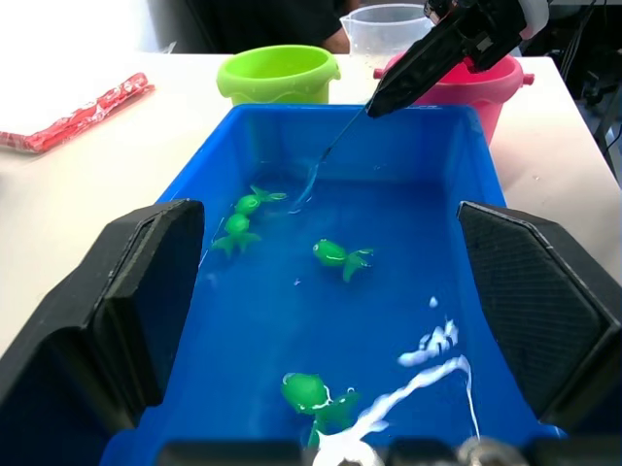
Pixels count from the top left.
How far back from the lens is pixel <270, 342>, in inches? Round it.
Roughly 9 inches from the viewpoint.

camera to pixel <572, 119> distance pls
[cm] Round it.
Maybe 44 centimetres.

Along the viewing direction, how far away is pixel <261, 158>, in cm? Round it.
I'd estimate 35 centimetres.

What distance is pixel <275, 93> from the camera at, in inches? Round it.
Looks like 14 inches.

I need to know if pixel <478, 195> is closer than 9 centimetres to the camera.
No

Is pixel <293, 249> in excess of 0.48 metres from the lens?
No

